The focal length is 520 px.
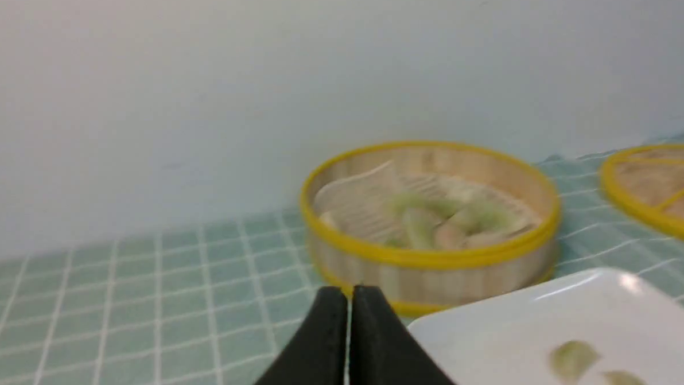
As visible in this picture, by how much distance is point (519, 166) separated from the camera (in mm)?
571

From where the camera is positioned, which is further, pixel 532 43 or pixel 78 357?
pixel 532 43

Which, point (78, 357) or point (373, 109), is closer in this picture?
point (78, 357)

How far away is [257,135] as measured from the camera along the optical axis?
57.1cm

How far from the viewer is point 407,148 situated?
0.626 metres

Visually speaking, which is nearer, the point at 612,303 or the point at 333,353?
the point at 333,353

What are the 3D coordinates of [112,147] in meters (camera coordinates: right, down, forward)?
(-0.232, -0.045, 0.525)

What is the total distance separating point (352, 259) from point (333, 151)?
18.7 centimetres

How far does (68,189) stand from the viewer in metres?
0.531

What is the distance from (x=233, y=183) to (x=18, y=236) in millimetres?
225

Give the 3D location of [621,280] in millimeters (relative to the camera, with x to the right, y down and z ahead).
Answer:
(241, 76, 450)

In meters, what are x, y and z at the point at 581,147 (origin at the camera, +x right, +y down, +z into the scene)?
(0.337, -0.063, 0.734)

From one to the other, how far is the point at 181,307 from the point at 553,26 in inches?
20.78

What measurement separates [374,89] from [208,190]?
0.220 meters

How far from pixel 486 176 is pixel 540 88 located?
0.514 feet

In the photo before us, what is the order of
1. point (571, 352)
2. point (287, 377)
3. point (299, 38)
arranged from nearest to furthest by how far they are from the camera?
1. point (287, 377)
2. point (571, 352)
3. point (299, 38)

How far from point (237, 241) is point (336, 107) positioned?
7.32 inches

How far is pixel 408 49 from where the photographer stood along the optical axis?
22.92 inches

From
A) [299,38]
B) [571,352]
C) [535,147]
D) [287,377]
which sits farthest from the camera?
[535,147]

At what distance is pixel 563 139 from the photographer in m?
0.717

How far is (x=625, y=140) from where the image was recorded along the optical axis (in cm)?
75.4

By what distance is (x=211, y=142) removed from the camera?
556 millimetres

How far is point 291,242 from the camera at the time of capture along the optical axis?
55.7 centimetres
